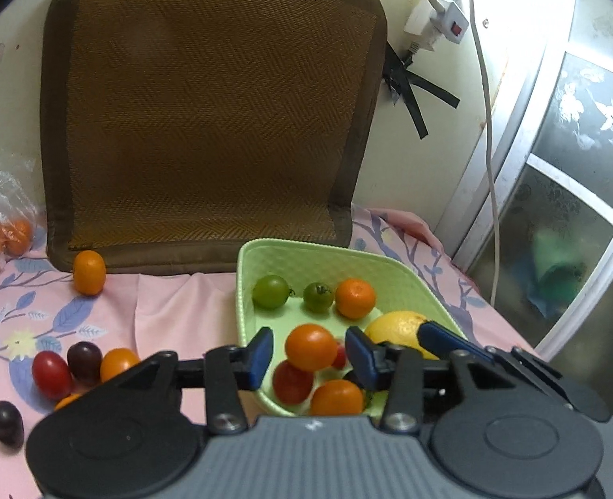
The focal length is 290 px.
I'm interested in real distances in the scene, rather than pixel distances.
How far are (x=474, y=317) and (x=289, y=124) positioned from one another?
32.1 centimetres

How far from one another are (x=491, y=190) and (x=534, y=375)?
0.260 m

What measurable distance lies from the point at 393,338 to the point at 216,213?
22.8 centimetres

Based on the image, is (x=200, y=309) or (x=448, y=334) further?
(x=200, y=309)

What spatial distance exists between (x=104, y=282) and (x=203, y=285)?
8.9cm

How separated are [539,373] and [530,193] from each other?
44.9 centimetres

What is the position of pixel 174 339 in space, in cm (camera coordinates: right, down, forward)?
(-9.3, 6.2, 18.4)

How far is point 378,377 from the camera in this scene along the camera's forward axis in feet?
0.295

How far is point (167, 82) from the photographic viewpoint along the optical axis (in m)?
0.220

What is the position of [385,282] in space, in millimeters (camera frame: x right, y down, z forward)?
(79, 32, 284)

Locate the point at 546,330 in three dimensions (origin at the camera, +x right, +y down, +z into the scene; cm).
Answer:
(43.7, 14.1, 38.4)

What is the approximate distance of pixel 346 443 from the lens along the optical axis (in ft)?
0.163

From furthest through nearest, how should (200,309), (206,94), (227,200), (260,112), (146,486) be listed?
(227,200) → (260,112) → (206,94) → (200,309) → (146,486)

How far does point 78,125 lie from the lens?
20.1 centimetres

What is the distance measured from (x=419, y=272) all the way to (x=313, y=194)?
0.623ft

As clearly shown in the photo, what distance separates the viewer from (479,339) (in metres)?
0.287

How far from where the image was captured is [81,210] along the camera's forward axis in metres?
0.245

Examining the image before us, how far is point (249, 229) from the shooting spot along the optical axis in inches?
12.66

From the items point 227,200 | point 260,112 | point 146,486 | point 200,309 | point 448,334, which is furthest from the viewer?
point 227,200

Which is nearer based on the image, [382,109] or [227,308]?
[227,308]

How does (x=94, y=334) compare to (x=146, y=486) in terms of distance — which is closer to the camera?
(x=146, y=486)

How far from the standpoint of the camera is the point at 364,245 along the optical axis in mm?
384

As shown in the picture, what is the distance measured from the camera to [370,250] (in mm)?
383
